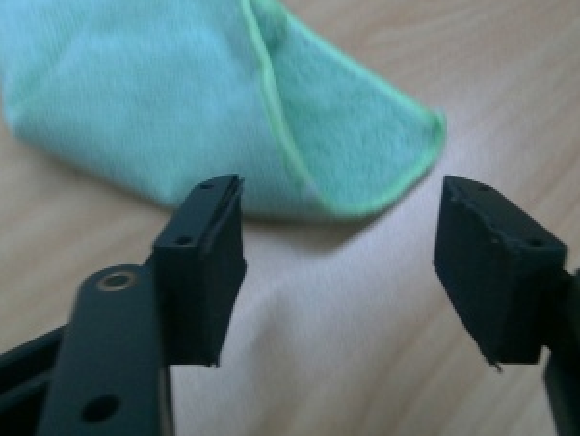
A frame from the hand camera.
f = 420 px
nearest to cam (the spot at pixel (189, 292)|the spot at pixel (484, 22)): The spot at pixel (189, 292).
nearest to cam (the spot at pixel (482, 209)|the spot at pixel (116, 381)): The spot at pixel (116, 381).
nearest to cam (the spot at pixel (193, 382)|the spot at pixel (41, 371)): The spot at pixel (41, 371).
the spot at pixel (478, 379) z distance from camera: 5 inches.
